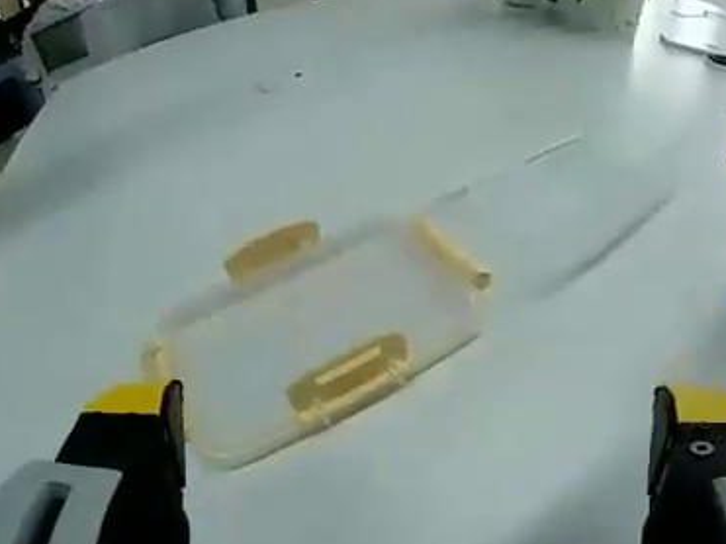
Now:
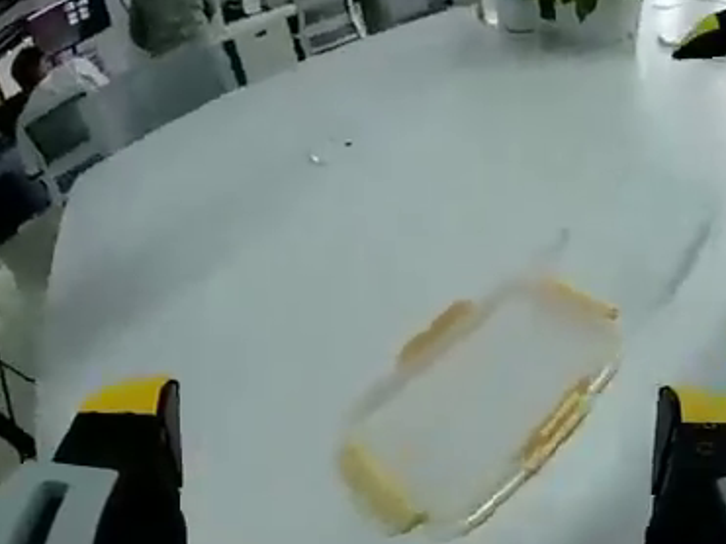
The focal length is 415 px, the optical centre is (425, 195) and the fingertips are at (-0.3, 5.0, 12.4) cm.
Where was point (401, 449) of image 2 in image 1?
[199, 365]
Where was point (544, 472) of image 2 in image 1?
[336, 432]
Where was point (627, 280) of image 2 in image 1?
[522, 257]
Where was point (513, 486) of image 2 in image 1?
[293, 435]
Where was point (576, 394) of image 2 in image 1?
[378, 349]
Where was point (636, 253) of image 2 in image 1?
[547, 229]
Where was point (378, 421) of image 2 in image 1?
[192, 332]
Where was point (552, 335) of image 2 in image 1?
[402, 286]
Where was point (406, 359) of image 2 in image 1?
[237, 272]
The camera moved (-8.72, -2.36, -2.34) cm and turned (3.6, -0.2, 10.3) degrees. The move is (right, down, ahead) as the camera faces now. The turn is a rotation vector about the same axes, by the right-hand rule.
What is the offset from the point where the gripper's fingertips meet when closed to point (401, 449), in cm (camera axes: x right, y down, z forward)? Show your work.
In image 1: (199, 365)
Lens distortion: too large to triangulate
Estimated depth: about 21.6 cm
Right of the camera: about -1.4 cm
Down from the camera: about 15.3 cm
From the fingertips = (right, down, depth) - fingertips = (-1.4, 15.3, 21.6) - (-0.3, 5.0, 12.4) = (-1.1, 10.3, 9.2) cm
Between the fingers? no
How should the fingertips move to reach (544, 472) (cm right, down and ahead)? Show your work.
In image 1: (336, 432)
Lens distortion: too large to triangulate
Estimated depth: about 18.8 cm
Right of the camera: about 6.7 cm
Down from the camera: about 15.5 cm
From the fingertips = (right, down, depth) - fingertips = (6.7, 15.5, 18.8) - (-0.3, 5.0, 12.4) = (7.0, 10.5, 6.4) cm
Between the fingers? no
